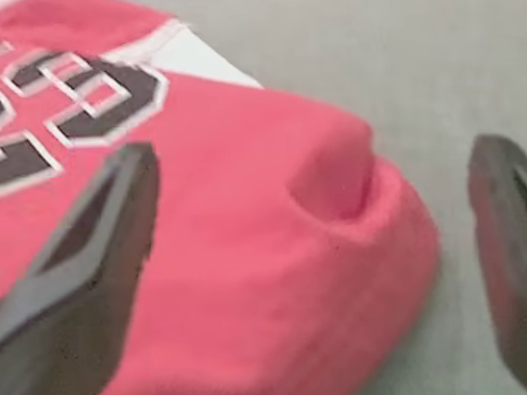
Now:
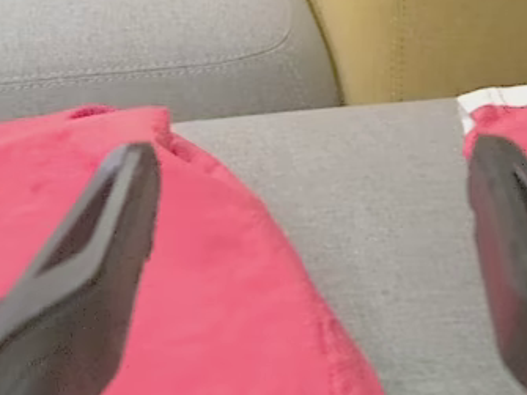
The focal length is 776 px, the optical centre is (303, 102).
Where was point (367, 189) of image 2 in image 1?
out of view
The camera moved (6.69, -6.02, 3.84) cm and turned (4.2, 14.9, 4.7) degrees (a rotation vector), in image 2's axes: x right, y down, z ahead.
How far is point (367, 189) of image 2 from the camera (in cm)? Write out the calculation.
Match in image 1: out of view, so can't triangulate
Depth ≈ 35.0 cm
